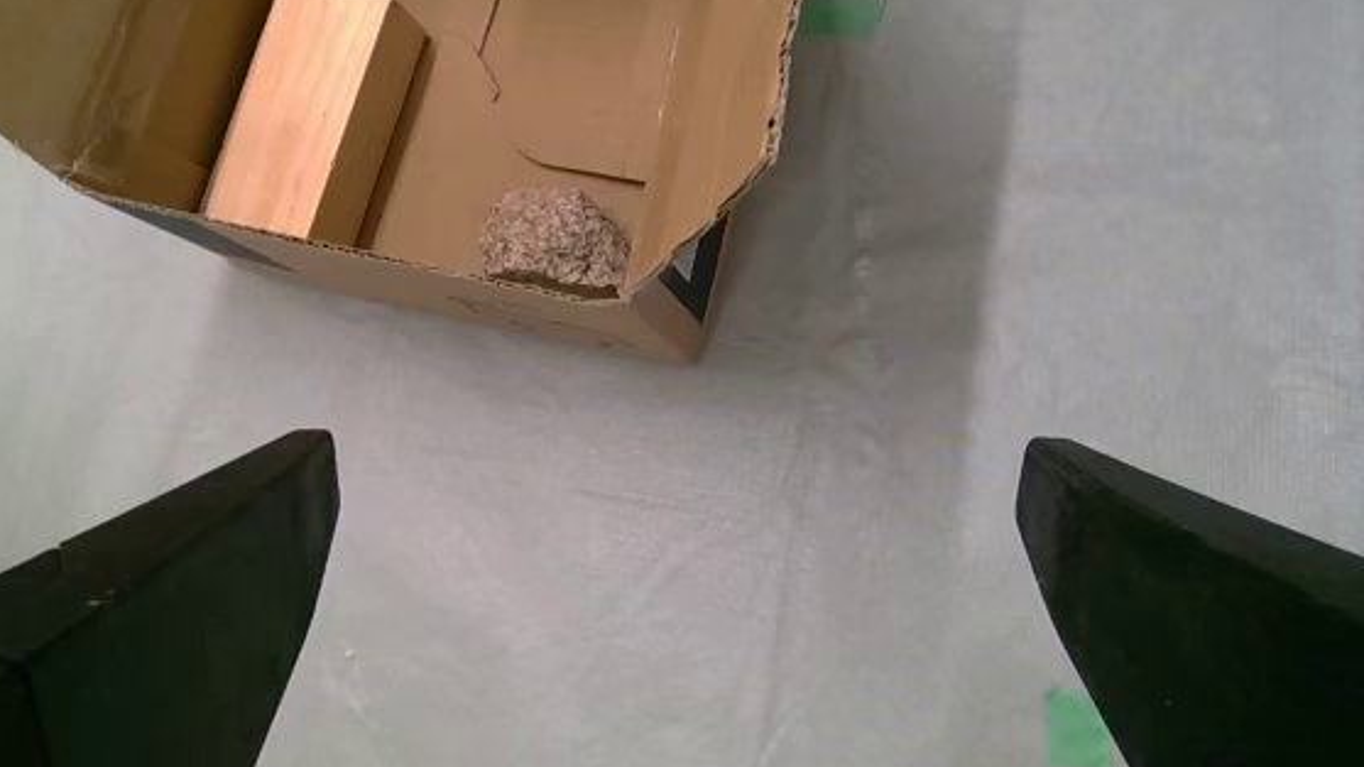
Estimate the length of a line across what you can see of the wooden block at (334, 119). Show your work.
Physical size ≈ 5.8 cm
Edges: (243, 87), (388, 138)
Size in pixels = √((388 − 243)² + (138 − 87)²) = 154 px
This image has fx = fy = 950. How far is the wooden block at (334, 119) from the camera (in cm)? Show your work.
Depth = focal length × physical size / size in pixels = 950 × 5.8 / 154 = 35.8 cm
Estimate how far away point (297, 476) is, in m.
0.095
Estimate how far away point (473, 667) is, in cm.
32.2
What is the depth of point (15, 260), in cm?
41.4
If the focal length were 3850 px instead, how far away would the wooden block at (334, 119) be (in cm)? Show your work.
Depth = focal length × physical size / size in pixels = 3850 × 5.8 / 154 = 145.0 cm
